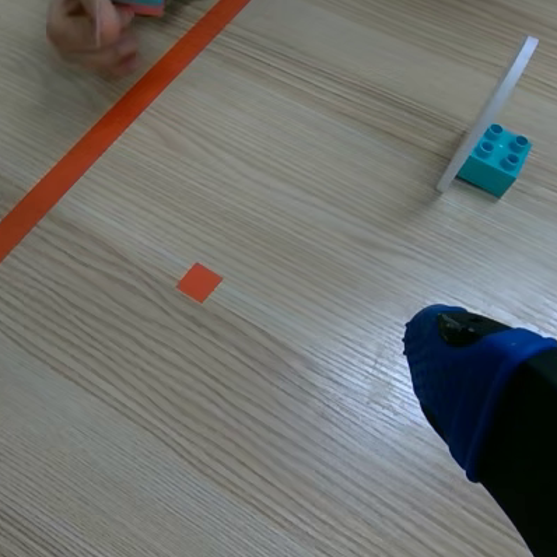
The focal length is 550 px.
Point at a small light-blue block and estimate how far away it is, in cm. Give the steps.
Location: (494, 165)
Edges: (481, 187), (510, 131)
Span in pixels = √((510 − 481)² + (187 − 131)²) = 63 px
Actual span ≈ 3.7 cm
Depth = focal length × actual span / span in pixels = 550 × 3.7 / 63 = 32.3 cm
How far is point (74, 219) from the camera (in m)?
0.338
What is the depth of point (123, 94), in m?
0.382
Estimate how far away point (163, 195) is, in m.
0.345
